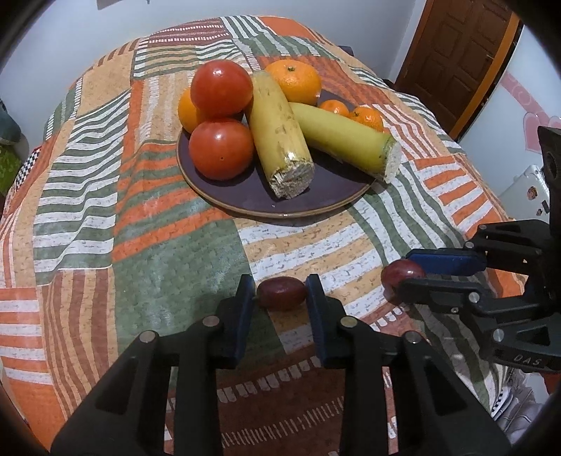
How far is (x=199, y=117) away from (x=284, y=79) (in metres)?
0.089

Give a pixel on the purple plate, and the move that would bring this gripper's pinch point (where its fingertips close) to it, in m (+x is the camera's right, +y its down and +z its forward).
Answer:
[266, 202], offset (-0.010, -0.052, 0.020)

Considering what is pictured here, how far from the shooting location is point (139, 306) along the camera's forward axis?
0.116m

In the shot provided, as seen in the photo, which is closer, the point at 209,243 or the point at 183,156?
the point at 209,243

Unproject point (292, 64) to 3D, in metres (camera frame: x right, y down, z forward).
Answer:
(0.012, -0.167, 0.176)

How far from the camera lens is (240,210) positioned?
143mm

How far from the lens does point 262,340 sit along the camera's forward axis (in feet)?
0.367

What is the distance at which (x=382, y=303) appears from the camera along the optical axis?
4.87 inches

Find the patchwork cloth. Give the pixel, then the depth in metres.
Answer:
(105, 196), 0.155 metres

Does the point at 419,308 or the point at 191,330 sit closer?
the point at 191,330

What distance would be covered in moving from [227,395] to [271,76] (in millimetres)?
235

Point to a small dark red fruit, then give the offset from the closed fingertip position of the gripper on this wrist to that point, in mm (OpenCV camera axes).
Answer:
(281, 293), offset (0, 1, -17)

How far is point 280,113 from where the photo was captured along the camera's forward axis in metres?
0.139

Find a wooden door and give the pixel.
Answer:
(455, 59)

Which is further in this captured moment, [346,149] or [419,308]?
[346,149]

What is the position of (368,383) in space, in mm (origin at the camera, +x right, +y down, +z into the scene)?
(25, 46, 46)

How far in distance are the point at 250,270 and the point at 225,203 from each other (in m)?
0.048

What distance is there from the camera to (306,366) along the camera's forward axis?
105 millimetres

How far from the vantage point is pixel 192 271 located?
130mm

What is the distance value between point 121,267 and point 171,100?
224mm

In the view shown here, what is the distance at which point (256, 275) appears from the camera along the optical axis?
0.434ft
